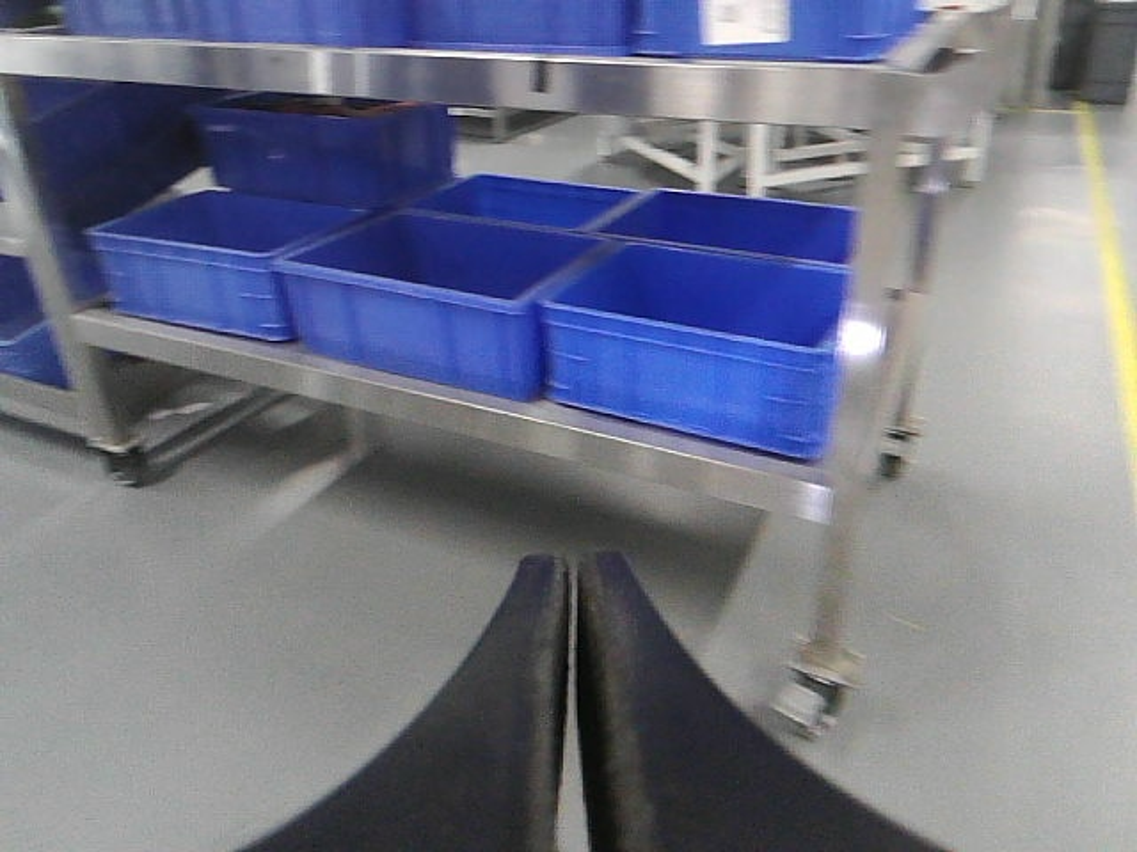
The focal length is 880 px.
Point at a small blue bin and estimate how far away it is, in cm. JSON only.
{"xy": [361, 160], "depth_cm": 169.4}
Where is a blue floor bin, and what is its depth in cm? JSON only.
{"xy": [704, 345], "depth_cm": 114.3}
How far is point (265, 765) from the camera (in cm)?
120.7
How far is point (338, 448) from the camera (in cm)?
197.1
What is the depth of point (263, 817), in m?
1.133
